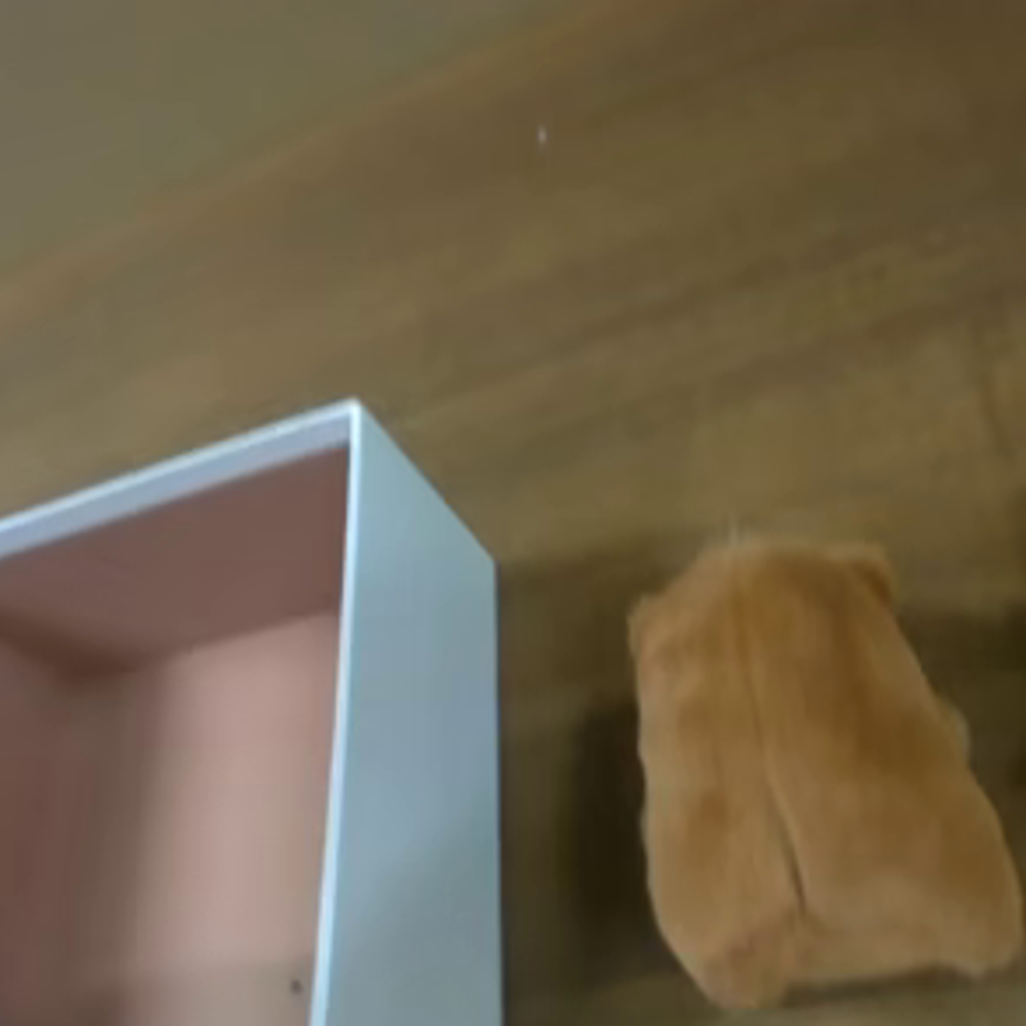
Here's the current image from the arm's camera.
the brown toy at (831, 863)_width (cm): 7.0
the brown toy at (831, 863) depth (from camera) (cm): 23.0
